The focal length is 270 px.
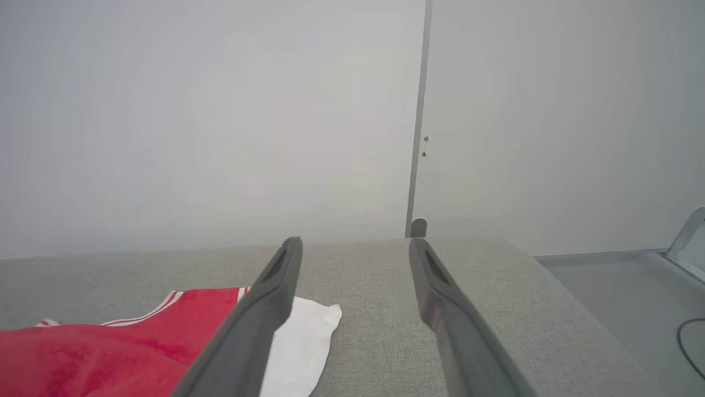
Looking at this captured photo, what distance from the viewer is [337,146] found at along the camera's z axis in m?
0.574

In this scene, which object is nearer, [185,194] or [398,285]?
[398,285]

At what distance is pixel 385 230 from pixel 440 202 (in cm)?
17.3

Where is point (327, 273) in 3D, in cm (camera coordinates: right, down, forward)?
(-3.3, 10.7, 39.6)

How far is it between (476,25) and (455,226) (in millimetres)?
479

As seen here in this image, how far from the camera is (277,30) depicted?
0.464 m

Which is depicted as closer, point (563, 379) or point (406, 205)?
point (563, 379)

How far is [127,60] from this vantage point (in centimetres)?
45.8

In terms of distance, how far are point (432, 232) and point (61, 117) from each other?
33.40 inches

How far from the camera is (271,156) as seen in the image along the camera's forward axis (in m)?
0.572

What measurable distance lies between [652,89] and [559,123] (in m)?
0.240

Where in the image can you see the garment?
(137, 342)

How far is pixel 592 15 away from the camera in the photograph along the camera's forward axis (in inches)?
21.54

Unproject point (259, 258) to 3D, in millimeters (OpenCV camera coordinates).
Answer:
(-145, 95, 434)

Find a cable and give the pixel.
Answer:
[679, 341]

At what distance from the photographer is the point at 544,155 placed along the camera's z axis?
2.228 feet

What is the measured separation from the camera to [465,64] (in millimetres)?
574

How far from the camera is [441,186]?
703 millimetres
